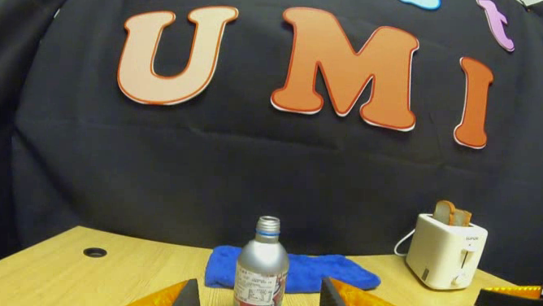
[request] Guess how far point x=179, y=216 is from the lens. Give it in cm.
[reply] 54.4 centimetres
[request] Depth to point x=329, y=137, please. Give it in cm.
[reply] 57.0 centimetres
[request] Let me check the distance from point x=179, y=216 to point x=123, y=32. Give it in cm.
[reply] 57.0 centimetres
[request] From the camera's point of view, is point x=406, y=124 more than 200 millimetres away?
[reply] yes
